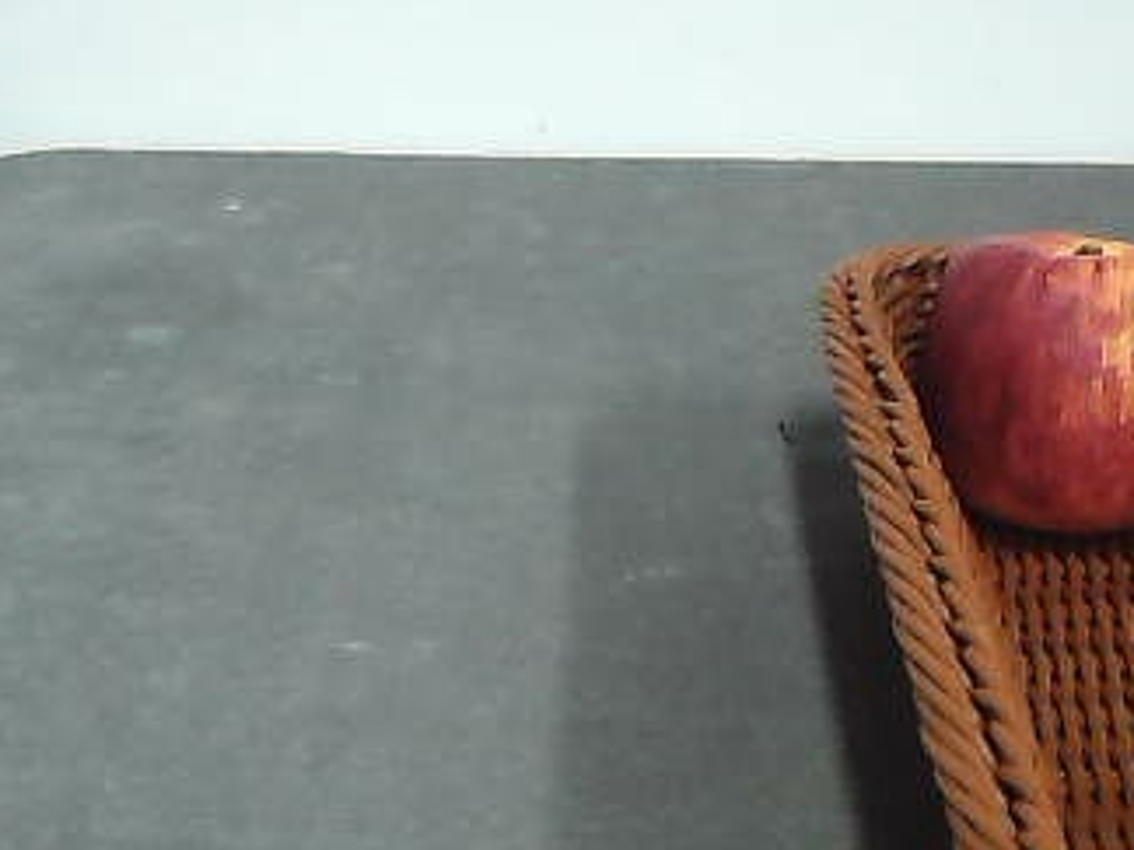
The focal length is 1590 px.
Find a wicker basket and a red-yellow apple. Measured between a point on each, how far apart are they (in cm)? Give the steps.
Wicker basket: pixel (1132, 697), depth ≈ 33.8 cm
Red-yellow apple: pixel (1079, 348), depth ≈ 35.6 cm
Offset across the image ≈ 7.8 cm
Depth offset = 35.6 - 33.8 = 1.8 cm
Straight-line distance = √(offset across the image² + depth offset²) = √(7.8² + 1.8²) = 8.0 cm
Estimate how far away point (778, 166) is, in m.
0.686
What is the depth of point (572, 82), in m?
0.677
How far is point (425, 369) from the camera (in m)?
0.508
